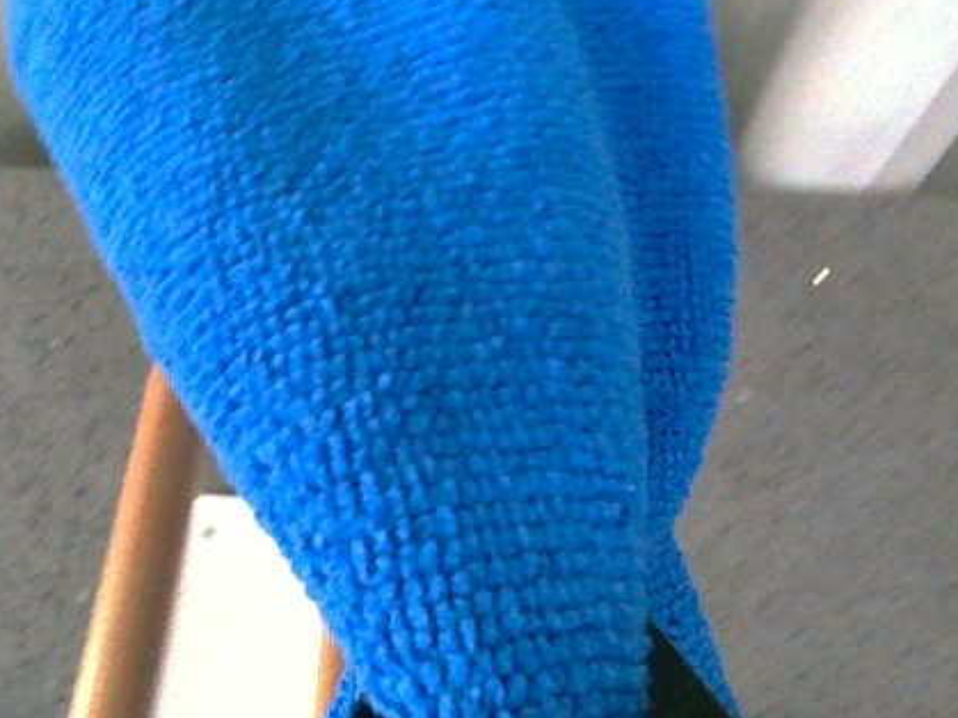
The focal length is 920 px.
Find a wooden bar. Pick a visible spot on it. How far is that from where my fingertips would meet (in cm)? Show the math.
Where the fingertips would meet: at (496, 560), depth ≈ 10.2 cm
Wooden bar: at (122, 650), depth ≈ 15.6 cm
Ahead = object depth - fingertip depth = 15.6 - 10.2 = 5.4 cm
Right of the fingertips ≈ -6.0 cm
Down from the fingertips ≈ 2.7 cm
Total distance = sqrt(ahead^2 + right^2 + down^2) = sqrt(5.4^2 + (-6.0)^2 + 2.7^2) = 8.5 cm
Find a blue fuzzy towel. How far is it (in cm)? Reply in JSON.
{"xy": [396, 264], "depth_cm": 7.5}
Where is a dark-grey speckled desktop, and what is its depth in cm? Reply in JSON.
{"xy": [924, 492], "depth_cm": 32.6}
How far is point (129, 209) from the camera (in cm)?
8.4
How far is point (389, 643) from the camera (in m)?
0.063
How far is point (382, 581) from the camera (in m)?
0.064
